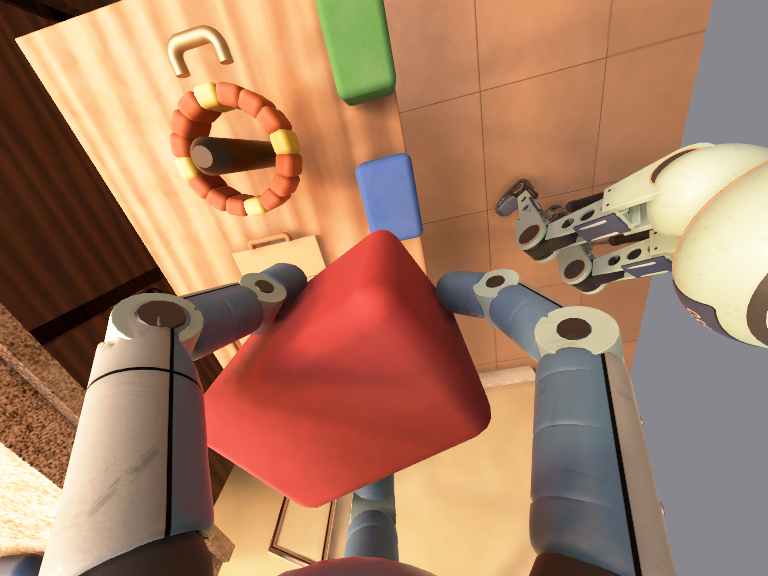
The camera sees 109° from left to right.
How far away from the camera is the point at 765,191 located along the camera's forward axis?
14.33 inches

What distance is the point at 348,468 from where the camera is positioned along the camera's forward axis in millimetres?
86

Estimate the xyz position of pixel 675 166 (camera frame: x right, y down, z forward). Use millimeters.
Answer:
(543, -227, 514)

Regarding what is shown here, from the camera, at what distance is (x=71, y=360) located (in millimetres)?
605

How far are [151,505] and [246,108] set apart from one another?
0.976 feet

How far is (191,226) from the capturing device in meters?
0.393

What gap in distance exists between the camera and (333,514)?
3.565ft

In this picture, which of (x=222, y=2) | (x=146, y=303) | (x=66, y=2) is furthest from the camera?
(x=66, y=2)

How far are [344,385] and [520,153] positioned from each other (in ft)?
4.087

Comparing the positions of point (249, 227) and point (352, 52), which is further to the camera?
point (249, 227)

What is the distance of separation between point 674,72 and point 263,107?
1418 millimetres

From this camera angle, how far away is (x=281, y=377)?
0.071 m

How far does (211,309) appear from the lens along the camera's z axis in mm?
76

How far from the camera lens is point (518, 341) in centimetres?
8.2

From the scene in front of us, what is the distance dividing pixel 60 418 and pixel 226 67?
0.719 metres

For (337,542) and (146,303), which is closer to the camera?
(146,303)

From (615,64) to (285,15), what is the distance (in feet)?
3.908

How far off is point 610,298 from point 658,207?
98.3 centimetres

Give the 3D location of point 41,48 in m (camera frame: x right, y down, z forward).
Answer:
(-0.380, -0.266, 0.306)

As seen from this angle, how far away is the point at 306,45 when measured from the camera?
30.1 cm

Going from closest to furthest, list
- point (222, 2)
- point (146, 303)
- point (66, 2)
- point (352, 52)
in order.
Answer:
point (146, 303), point (352, 52), point (222, 2), point (66, 2)

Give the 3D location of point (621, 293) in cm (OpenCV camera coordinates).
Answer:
(113.4, 2.6, 131.7)

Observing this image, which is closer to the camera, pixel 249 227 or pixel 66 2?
pixel 249 227
